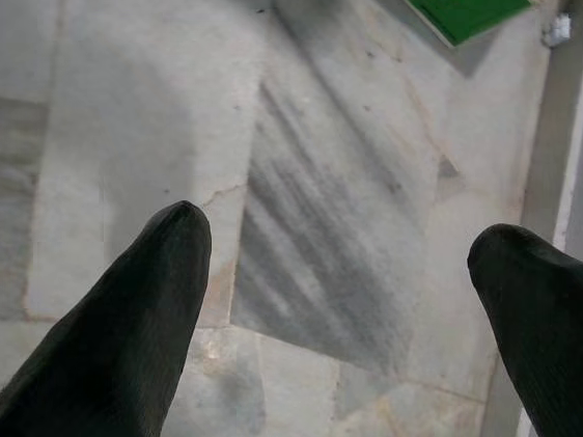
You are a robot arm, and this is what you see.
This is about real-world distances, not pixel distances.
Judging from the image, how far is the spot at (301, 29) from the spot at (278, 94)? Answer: 0.110 m
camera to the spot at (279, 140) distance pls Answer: 0.666 m
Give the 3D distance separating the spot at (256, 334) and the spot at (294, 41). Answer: 0.469 m
